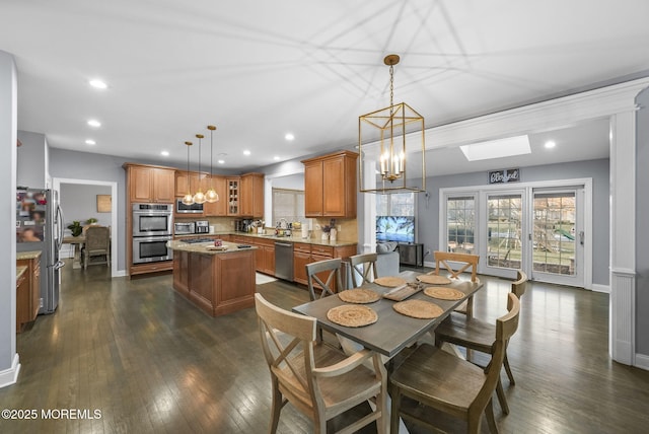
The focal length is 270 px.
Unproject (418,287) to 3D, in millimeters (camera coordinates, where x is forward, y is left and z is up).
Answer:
(2324, -817, -614)

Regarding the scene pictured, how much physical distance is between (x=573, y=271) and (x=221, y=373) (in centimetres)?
632

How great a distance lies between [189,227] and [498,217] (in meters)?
7.22

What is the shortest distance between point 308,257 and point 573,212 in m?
5.13

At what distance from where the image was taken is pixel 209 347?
2.77 meters

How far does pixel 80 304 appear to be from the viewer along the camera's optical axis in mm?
3988

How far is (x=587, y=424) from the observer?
1752 millimetres

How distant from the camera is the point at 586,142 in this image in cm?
420

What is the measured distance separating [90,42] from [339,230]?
4082mm

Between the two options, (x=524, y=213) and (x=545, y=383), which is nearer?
(x=545, y=383)

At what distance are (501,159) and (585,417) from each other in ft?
15.2

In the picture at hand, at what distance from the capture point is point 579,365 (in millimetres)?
2426

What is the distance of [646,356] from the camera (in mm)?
2373

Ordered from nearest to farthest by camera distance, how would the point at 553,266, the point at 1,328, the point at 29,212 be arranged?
the point at 1,328 → the point at 29,212 → the point at 553,266

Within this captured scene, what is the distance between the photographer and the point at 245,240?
6.68 metres

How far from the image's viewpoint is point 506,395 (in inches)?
80.3

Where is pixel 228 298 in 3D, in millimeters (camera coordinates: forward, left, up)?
(3742, 1344, -1145)

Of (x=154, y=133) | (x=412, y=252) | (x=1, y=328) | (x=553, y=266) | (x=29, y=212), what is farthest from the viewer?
(x=412, y=252)

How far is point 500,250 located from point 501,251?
3 cm

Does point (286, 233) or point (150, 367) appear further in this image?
point (286, 233)

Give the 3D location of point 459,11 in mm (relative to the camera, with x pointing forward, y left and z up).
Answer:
(1697, -861, 1306)

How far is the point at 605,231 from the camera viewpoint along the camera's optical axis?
4.65 meters

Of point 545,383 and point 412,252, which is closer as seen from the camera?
point 545,383
